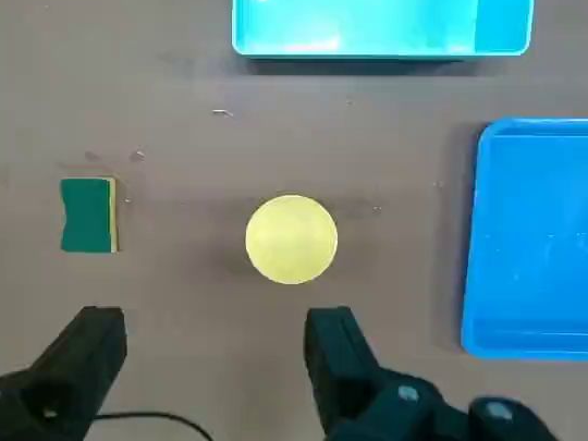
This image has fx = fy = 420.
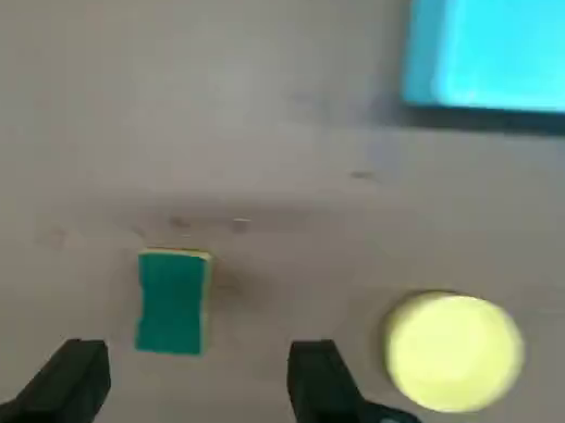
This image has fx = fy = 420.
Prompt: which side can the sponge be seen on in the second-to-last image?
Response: left

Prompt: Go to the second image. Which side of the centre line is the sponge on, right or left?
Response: left

